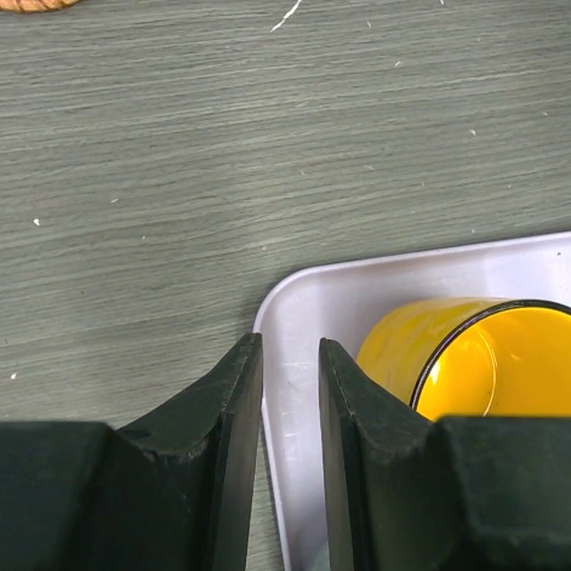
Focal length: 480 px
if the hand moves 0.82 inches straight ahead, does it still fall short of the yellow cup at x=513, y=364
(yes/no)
Yes.
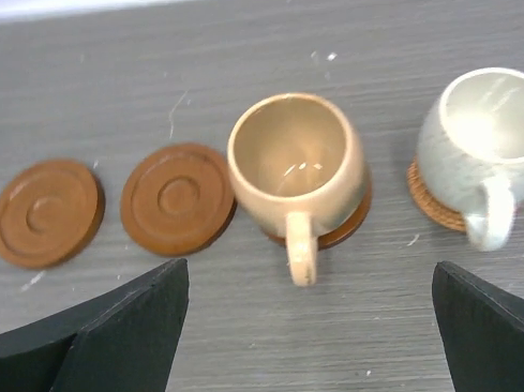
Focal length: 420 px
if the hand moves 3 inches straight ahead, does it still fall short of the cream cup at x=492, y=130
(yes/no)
Yes.
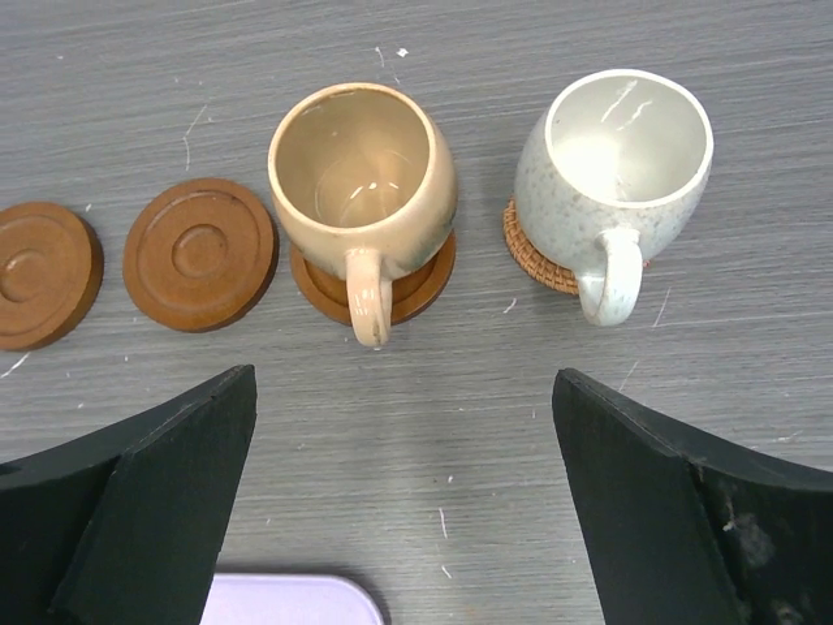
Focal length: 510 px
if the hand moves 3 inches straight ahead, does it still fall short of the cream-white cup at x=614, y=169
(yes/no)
Yes.
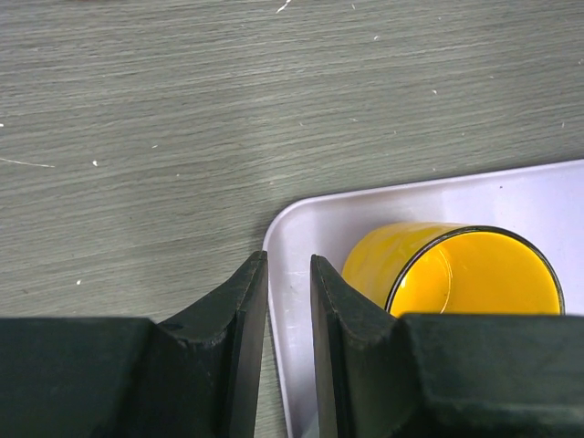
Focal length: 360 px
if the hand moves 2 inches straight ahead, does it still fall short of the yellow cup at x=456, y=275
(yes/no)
No.
